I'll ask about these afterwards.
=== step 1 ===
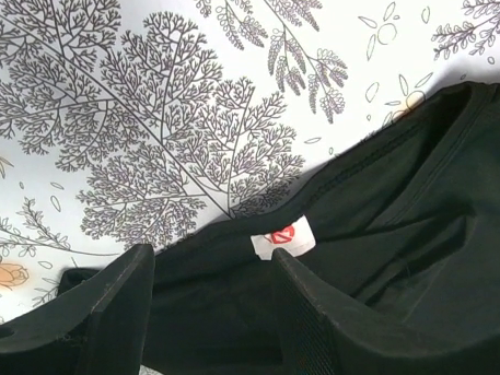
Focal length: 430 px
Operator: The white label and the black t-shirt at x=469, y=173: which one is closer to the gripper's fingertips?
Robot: The white label
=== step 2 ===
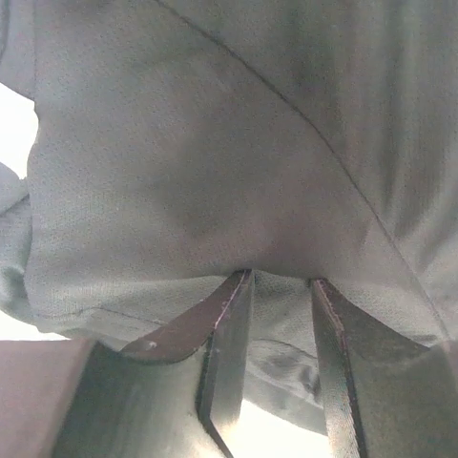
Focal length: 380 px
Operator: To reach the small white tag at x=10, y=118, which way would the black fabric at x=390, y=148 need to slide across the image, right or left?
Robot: Left
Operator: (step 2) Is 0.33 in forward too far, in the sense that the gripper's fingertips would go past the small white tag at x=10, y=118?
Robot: No
